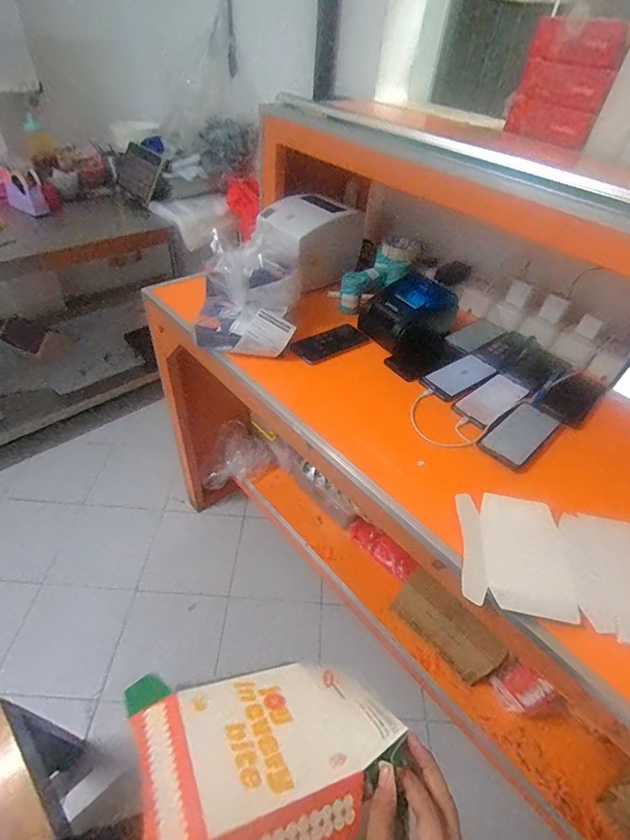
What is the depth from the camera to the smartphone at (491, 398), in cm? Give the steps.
Edge pixels: (464, 420), (517, 380)
True size parallel to the image plane: about 12.1 cm
Apparent size = sqrt((517 - 464)^2 + (420 - 380)^2) = 66 px
Focal length: about 420 px
Distance from the camera = focal length * true size / apparent size = 420 * 12.1 / 66 = 77.0 cm
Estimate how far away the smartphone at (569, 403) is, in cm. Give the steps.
Edge pixels: (589, 375), (554, 418)
True size parallel to the image plane: about 10.4 cm
Apparent size = sqrt((589 - 554)^2 + (418 - 375)^2) = 55 px
Distance from the camera = focal length * true size / apparent size = 420 * 10.4 / 55 = 79.4 cm
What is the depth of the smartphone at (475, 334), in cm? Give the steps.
Edge pixels: (445, 339), (505, 329)
True size parallel to the image plane: about 13.5 cm
Apparent size = sqrt((505 - 445)^2 + (339 - 329)^2) = 61 px
Distance from the camera = focal length * true size / apparent size = 420 * 13.5 / 61 = 93.0 cm
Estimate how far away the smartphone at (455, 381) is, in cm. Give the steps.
Edge pixels: (433, 393), (489, 364)
True size parallel to the image plane: about 12.3 cm
Apparent size = sqrt((489 - 433)^2 + (393 - 364)^2) = 63 px
Distance from the camera = focal length * true size / apparent size = 420 * 12.3 / 63 = 82.0 cm
